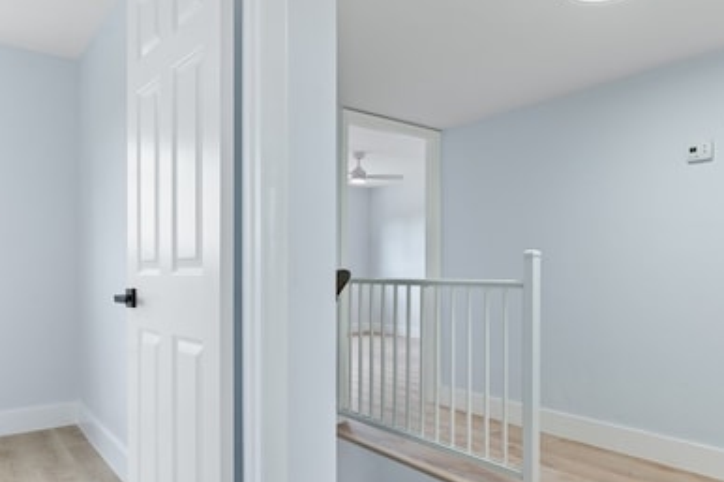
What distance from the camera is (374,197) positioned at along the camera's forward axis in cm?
920

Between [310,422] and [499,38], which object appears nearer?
[310,422]

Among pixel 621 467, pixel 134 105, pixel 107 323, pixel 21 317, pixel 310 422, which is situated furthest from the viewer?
pixel 21 317

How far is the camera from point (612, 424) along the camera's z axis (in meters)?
2.87

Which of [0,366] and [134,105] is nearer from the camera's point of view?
[134,105]

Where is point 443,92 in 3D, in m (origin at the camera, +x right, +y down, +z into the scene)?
(0.53, -0.91, 3.41)

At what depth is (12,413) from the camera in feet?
11.7

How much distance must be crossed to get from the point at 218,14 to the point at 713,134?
2354 mm

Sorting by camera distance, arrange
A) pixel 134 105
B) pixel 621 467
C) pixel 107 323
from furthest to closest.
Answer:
1. pixel 107 323
2. pixel 621 467
3. pixel 134 105

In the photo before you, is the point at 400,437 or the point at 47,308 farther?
the point at 47,308

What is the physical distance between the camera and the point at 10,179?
3691 millimetres

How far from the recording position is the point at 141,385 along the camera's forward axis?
188 centimetres

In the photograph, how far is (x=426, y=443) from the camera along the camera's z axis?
274 centimetres

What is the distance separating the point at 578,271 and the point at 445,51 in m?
1.50

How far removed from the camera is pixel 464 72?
306 centimetres

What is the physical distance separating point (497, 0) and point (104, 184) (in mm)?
2212

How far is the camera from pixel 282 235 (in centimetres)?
134

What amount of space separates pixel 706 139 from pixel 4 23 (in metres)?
3.74

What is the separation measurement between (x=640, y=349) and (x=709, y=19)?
5.45 feet

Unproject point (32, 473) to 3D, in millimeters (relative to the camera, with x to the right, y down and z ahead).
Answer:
(-1581, 1153, 2859)

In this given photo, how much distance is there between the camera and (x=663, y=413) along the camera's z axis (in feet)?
8.63

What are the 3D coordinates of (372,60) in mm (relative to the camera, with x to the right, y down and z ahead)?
(80, -944, 2993)

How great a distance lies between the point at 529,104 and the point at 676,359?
1856 millimetres
